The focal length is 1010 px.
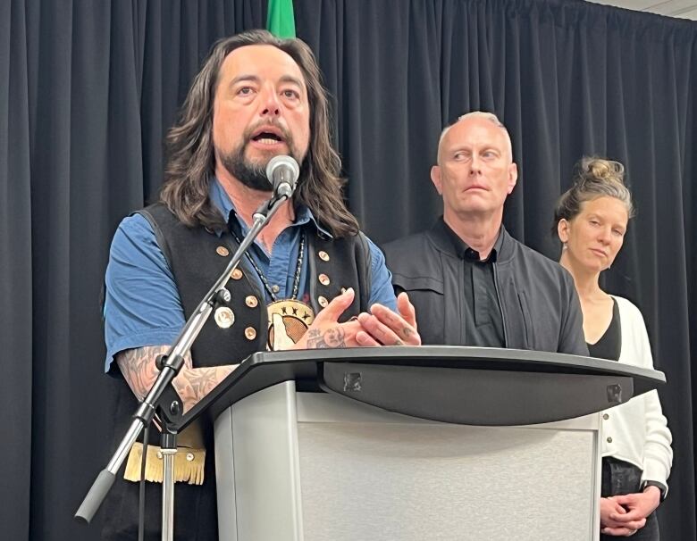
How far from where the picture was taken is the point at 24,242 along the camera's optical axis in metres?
2.86

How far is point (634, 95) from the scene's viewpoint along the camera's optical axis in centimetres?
418

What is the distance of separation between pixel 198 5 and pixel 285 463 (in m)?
2.41

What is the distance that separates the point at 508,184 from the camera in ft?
10.3

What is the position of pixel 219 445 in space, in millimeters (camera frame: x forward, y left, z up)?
(1475, 188, -256)

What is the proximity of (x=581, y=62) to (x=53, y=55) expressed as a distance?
209 cm

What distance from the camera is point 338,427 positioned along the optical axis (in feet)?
4.14

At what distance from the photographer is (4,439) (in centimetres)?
276

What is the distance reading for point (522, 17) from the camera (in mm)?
3973

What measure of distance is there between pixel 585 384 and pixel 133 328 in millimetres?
819

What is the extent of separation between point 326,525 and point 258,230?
0.45 meters

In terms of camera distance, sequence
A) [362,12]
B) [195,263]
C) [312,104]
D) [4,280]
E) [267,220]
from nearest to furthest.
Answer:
[267,220], [195,263], [312,104], [4,280], [362,12]

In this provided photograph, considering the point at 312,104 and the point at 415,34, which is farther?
the point at 415,34

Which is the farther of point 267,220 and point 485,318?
point 485,318

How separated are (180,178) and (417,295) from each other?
3.02ft

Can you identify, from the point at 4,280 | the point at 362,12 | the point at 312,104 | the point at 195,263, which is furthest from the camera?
the point at 362,12

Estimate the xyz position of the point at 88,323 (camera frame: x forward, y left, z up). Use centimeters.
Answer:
(295, 76, -16)

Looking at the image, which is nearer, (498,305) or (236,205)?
(236,205)

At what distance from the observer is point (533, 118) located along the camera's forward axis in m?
3.87

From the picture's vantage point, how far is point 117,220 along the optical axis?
3.07 metres

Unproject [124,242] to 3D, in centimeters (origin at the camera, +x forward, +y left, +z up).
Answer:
(192, 43, 5)

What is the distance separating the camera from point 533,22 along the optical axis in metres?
3.96

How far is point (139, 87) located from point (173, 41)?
8.2 inches
